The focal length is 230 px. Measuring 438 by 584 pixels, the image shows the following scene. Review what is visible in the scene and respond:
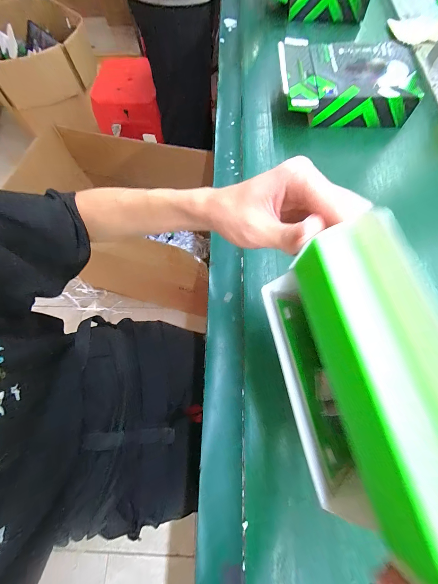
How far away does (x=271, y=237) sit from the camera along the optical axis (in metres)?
0.160

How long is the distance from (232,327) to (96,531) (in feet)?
1.214

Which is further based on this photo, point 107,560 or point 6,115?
point 6,115

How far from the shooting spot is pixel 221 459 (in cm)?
28.5

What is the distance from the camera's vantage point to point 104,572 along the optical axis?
0.789 meters

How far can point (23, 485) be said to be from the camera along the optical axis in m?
0.262

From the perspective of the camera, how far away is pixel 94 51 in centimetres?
180.2

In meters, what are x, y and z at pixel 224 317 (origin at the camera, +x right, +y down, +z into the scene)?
(0.007, 0.037, 0.337)

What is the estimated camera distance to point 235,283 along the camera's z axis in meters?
0.357

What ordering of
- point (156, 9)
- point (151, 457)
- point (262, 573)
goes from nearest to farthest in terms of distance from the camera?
1. point (262, 573)
2. point (151, 457)
3. point (156, 9)

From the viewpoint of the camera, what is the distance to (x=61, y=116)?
47.99 inches

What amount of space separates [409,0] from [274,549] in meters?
1.251

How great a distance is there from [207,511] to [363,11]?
1.027 meters

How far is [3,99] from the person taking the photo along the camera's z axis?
3.750ft

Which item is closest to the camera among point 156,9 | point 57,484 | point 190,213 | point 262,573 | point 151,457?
point 190,213

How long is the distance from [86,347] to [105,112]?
3.426 ft

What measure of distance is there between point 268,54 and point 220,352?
758 millimetres

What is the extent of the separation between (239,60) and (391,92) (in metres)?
0.353

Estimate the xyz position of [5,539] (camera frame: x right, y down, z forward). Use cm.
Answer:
(-20.8, 24.1, 22.7)

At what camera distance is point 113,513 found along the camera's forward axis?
0.363 m

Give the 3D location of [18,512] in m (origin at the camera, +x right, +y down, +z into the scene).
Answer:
(-0.212, 0.234, 0.246)

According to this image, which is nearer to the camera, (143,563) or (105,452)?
(105,452)

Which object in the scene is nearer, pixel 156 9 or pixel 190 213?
pixel 190 213
